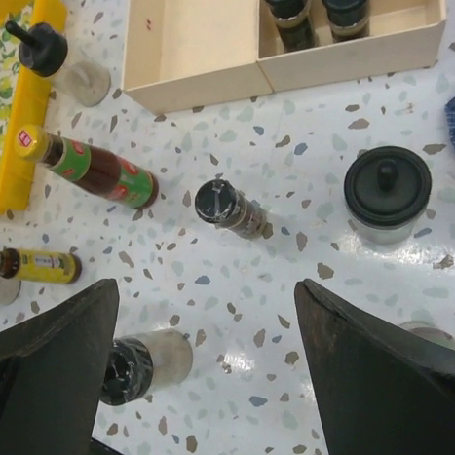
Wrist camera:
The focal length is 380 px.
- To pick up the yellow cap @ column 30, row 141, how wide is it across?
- 31 millimeters
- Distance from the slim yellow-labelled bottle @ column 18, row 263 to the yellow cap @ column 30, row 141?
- 171 millimeters
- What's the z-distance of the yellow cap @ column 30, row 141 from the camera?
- 336 millimeters
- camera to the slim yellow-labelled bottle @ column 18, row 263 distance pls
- 446 millimeters
